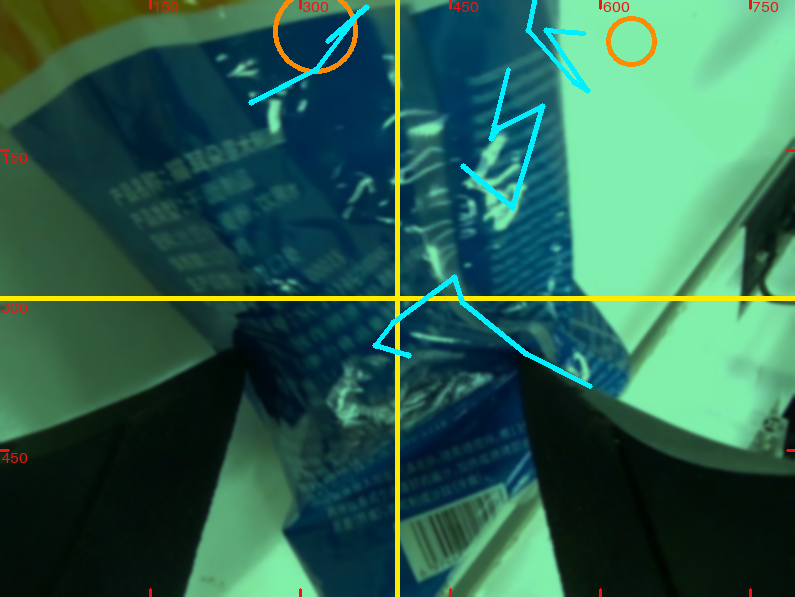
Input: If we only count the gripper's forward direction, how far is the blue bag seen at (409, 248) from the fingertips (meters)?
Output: approx. 0.005 m
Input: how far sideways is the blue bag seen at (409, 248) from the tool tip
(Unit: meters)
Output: right 0.009 m
